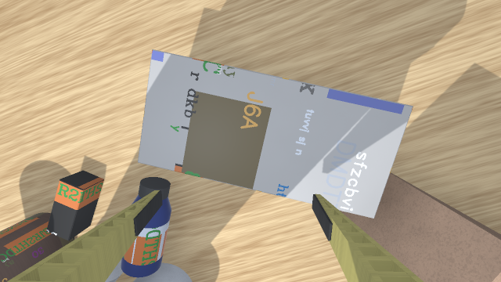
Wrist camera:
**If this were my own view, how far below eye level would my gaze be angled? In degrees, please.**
about 79°

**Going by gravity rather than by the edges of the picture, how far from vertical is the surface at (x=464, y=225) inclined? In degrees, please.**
about 0°

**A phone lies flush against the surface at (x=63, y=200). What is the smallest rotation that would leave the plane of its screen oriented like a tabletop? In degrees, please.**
about 0°

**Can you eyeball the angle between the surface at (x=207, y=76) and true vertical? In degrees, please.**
about 90°

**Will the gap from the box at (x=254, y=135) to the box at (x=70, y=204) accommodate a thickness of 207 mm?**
no

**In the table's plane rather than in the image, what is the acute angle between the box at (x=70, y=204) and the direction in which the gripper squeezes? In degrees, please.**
about 69°

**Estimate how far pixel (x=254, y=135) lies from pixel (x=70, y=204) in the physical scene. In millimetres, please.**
about 216 mm

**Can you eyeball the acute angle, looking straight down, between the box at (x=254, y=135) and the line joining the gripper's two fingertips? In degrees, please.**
about 11°

